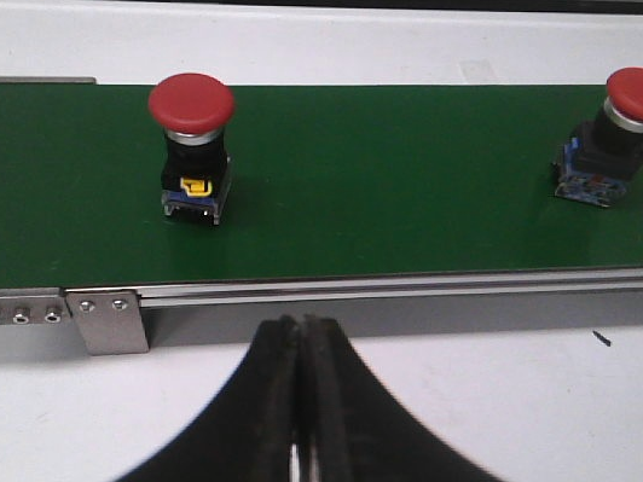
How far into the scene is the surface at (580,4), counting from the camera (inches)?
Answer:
23.7 inches
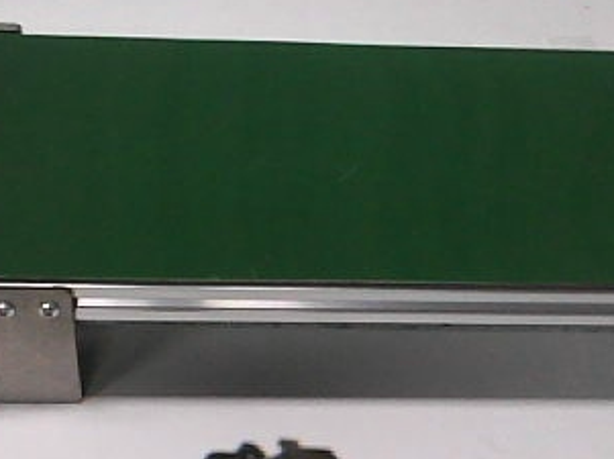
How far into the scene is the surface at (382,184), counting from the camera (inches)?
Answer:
15.9 inches
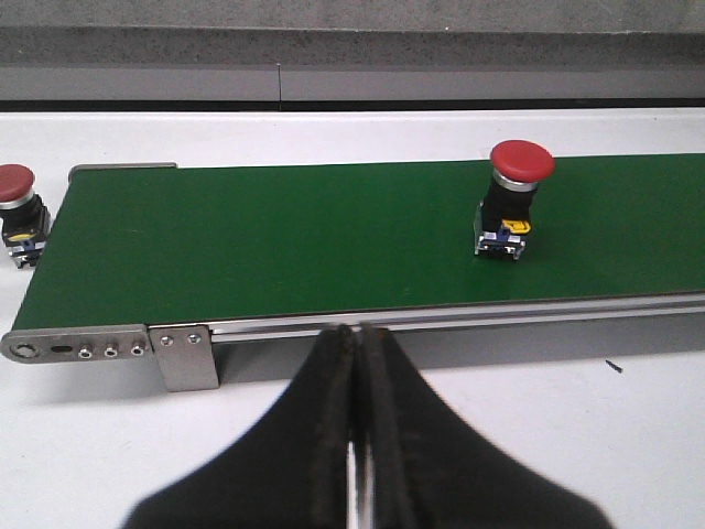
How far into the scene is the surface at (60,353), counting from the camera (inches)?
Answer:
12.3 inches
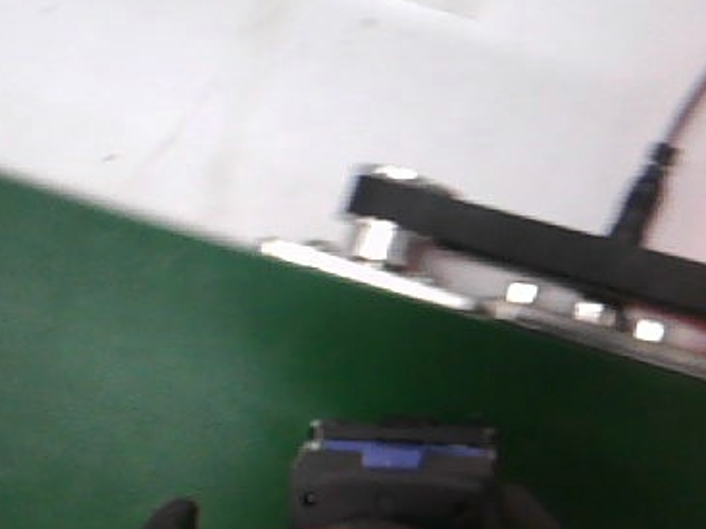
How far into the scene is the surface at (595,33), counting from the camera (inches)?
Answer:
10.5 inches
